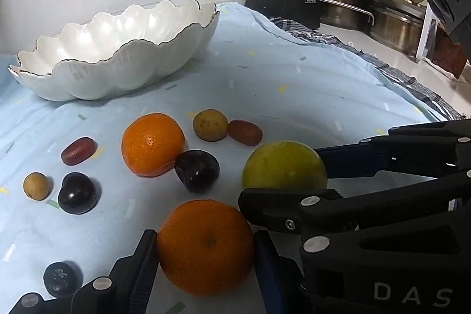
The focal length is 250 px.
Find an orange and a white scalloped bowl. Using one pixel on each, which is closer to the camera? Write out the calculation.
Orange: pixel (204, 244), depth ≈ 10.1 cm
White scalloped bowl: pixel (58, 67), depth ≈ 18.0 cm
Comparison: 10.1 < 18.0
Closer to the camera: orange
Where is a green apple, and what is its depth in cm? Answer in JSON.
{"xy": [282, 164], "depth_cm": 12.2}
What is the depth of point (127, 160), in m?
0.16
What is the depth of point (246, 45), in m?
0.35
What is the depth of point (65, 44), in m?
0.34
